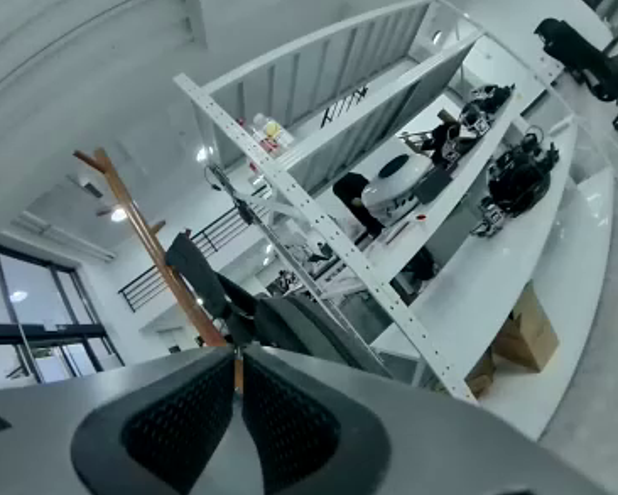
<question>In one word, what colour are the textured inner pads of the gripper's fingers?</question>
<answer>Black</answer>
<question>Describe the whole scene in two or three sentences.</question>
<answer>The view is tilted and shows a bright indoor space with white walls, large dark-framed windows and a black railing on an upper level. A white shelving unit holds dark equipment, a rounded white object and a brown box-like item, and a wooden stand with dark things hanging on it is to its left. The gripper's grey body and dark fingers are in the foreground.</answer>
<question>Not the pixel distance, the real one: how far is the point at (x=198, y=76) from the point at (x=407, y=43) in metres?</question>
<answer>My estimate is 1.78 meters.</answer>
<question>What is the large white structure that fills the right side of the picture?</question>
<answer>It is a metal shelving unit with several levels.</answer>
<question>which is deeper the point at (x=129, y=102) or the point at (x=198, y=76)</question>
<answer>It's the point at (x=198, y=76).</answer>
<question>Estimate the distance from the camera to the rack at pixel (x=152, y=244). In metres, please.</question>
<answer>Roughly 0.47 meters from the viewpoint.</answer>
